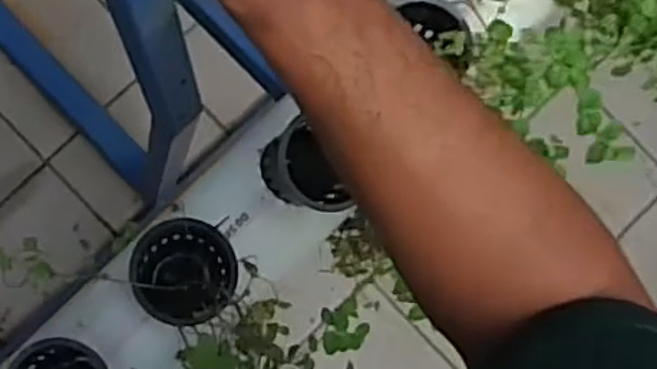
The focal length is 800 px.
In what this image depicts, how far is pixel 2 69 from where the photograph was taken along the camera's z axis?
1.457 m

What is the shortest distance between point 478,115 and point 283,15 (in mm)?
96

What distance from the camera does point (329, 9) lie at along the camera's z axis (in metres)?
0.329

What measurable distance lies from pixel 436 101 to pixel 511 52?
367 mm

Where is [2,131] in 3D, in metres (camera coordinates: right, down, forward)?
(-0.611, -0.104, 1.433)

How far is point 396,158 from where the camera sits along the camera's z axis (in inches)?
13.77

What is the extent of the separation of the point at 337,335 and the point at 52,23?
1077 millimetres

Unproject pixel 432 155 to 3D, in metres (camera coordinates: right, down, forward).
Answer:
(0.042, -0.011, 0.352)

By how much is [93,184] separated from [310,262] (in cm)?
87.8

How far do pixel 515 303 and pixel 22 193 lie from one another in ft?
4.104

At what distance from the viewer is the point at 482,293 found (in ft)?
1.214

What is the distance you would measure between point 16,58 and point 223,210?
40.33 inches

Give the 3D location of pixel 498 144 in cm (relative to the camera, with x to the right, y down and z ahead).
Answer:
(7.0, -1.6, 36.3)

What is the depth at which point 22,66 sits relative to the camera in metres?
1.468

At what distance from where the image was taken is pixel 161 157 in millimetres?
1057

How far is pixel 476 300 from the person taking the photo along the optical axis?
372 millimetres

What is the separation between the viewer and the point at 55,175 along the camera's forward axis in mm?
1453

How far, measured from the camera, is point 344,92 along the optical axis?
1.107ft
